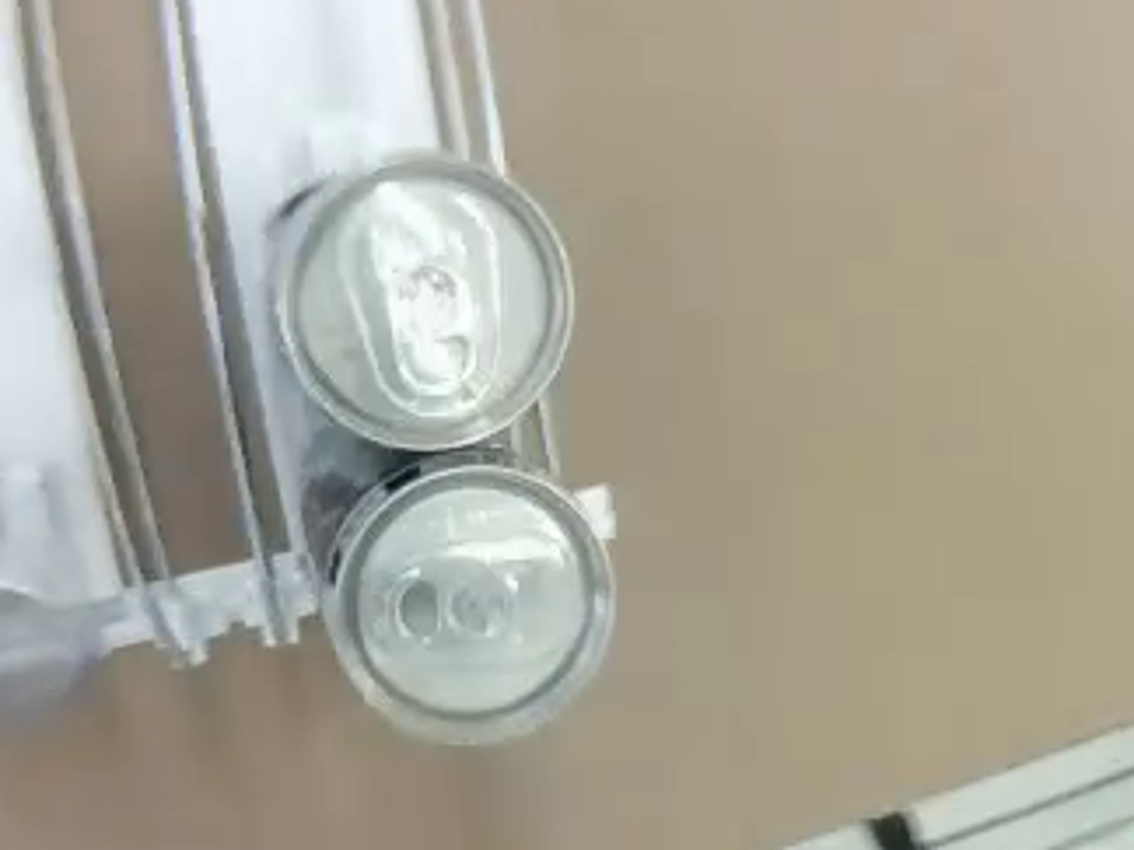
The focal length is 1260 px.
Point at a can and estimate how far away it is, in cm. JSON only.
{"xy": [425, 292], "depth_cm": 22.3}
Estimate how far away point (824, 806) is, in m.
0.44
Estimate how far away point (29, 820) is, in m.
0.37
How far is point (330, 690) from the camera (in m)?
0.39
